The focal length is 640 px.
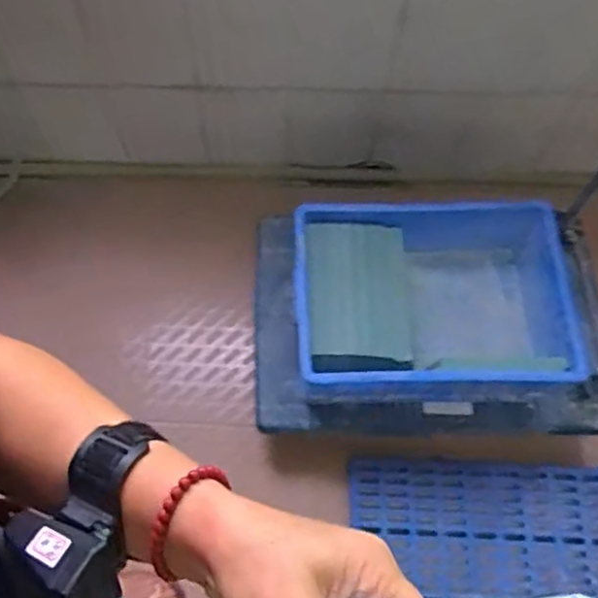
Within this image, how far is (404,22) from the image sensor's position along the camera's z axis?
1.222 m

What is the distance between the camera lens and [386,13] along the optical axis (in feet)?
3.951

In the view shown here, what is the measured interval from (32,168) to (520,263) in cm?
110.4

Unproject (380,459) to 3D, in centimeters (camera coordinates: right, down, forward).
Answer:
(15.5, 31.3, 128.4)

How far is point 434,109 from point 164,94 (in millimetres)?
580

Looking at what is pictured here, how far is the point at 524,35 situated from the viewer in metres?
1.273

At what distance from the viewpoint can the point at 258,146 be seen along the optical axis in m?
1.484

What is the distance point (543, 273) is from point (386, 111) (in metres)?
0.480

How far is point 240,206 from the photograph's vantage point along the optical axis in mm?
1529

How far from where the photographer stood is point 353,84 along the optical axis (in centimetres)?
135.3

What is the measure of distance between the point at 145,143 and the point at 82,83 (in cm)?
21.1

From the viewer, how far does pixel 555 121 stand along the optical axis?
1.410 m

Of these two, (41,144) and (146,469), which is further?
(41,144)

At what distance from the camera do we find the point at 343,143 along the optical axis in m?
1.491

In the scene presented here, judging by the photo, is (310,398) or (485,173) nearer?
(310,398)

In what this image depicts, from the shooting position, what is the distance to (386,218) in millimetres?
1215

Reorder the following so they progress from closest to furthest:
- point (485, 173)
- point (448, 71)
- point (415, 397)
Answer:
point (415, 397)
point (448, 71)
point (485, 173)

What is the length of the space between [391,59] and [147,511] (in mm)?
1168

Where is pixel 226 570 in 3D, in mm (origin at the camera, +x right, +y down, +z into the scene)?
(-32, 119, 284)

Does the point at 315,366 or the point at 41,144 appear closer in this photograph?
the point at 315,366

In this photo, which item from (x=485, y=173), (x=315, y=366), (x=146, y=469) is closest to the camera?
(x=146, y=469)

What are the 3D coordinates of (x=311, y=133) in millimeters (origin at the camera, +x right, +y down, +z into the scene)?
(26, -376, 1463)

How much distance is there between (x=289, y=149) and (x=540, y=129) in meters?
0.544
